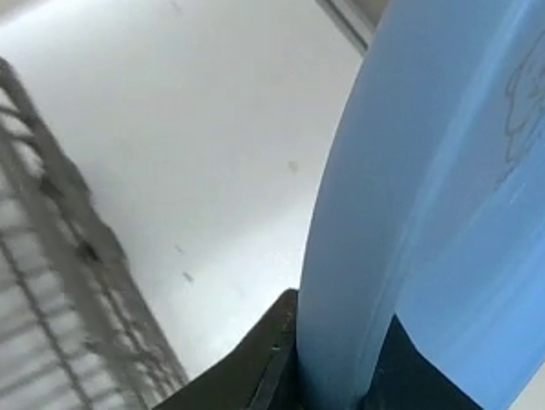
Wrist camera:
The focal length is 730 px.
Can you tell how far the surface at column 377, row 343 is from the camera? ~3.8in
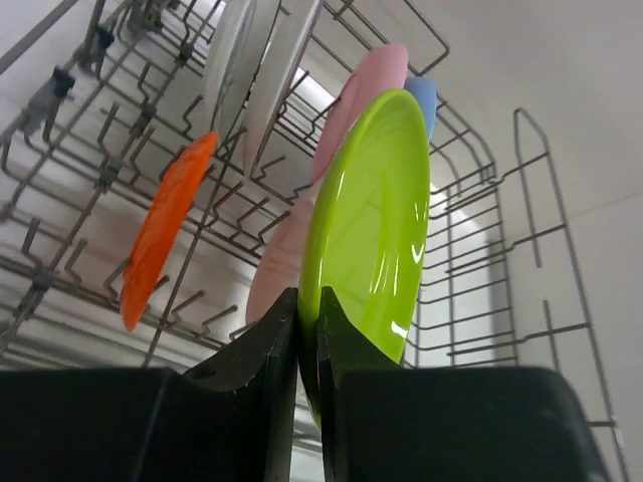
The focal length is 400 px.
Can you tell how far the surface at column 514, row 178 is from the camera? ~28.8in
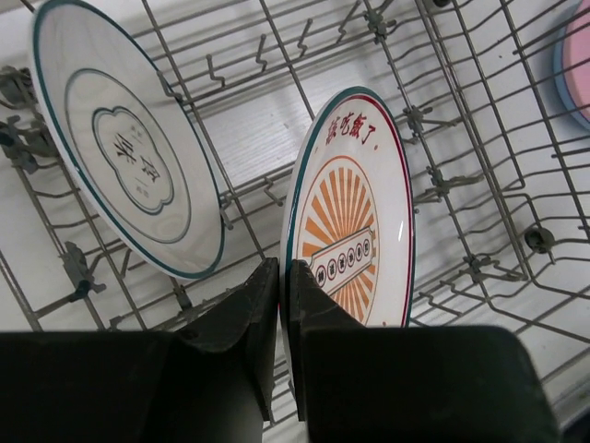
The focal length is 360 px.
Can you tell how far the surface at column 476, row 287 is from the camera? ~18.2in
